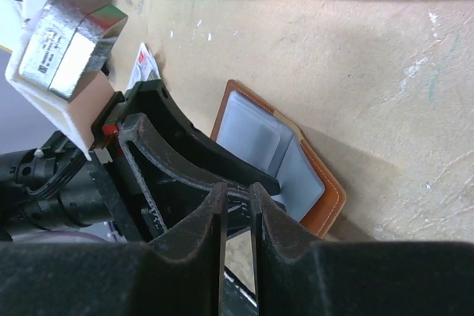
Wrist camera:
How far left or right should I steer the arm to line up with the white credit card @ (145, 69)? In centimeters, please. left: 11.9
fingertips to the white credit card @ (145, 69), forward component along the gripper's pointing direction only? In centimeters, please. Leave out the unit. 24.7
